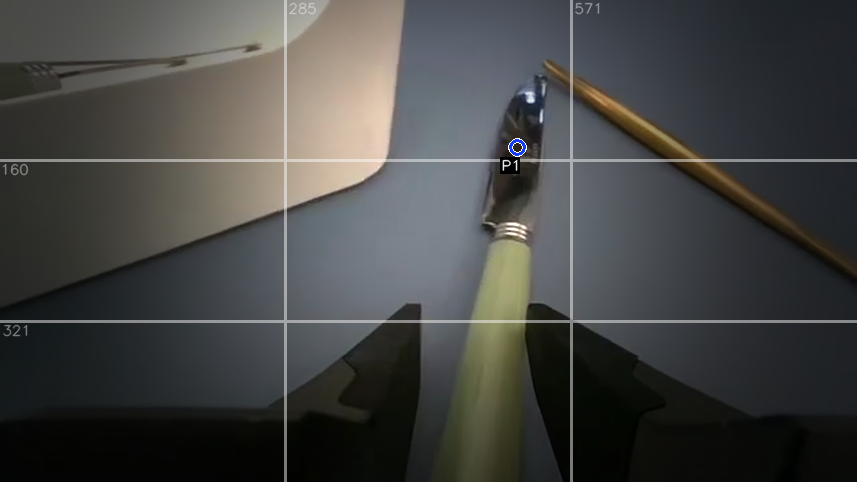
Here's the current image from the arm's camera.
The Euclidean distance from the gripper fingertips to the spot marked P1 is 8.7 centimeters.
